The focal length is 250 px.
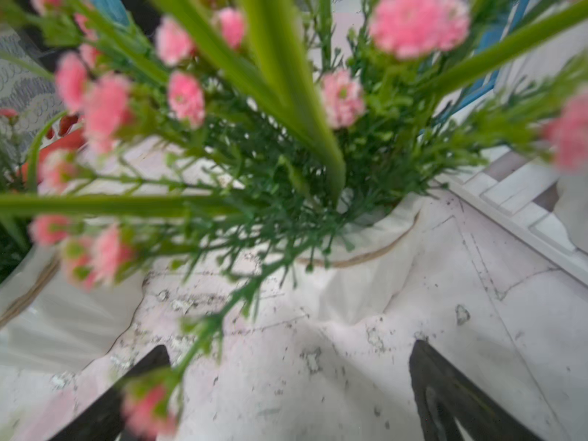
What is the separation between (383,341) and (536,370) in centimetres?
7.0

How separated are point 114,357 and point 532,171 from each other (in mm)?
305

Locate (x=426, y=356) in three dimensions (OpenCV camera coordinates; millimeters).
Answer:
(45, 43, 86)

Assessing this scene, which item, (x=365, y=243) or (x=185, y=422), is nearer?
(x=365, y=243)

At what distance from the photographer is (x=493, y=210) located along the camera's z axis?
0.161m

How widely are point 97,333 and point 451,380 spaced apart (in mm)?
199

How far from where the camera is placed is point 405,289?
0.157 metres

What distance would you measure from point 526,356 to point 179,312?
0.677 ft

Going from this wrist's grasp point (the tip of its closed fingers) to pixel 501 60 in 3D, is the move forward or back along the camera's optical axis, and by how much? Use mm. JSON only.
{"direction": "back", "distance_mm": 37}

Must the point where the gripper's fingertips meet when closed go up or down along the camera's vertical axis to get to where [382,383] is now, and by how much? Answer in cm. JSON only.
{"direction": "down", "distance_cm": 3.2}

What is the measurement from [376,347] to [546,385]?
7.5 centimetres

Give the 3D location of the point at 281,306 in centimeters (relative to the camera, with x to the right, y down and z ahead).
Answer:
(-0.9, 5.4, 16.7)

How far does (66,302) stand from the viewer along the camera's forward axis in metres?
0.142

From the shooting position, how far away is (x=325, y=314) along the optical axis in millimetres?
144

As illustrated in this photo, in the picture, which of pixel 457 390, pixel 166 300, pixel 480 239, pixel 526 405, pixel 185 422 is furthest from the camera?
pixel 166 300

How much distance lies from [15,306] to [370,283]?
0.591ft

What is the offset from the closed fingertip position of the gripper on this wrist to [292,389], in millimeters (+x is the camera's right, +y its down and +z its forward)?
(1, 39, 44)

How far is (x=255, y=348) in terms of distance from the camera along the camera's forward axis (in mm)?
155

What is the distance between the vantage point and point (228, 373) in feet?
0.493

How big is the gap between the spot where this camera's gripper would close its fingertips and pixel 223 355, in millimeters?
81

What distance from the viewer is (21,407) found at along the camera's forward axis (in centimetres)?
16.4

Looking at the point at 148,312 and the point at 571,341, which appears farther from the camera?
the point at 148,312

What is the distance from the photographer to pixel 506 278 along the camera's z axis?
15.0cm

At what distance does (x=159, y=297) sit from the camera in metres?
0.189

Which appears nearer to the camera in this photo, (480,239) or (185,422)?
(185,422)

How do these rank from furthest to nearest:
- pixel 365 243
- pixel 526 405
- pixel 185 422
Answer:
pixel 185 422 > pixel 526 405 > pixel 365 243

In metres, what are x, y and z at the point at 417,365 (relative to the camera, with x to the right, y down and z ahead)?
(0.045, 0.049, 0.092)
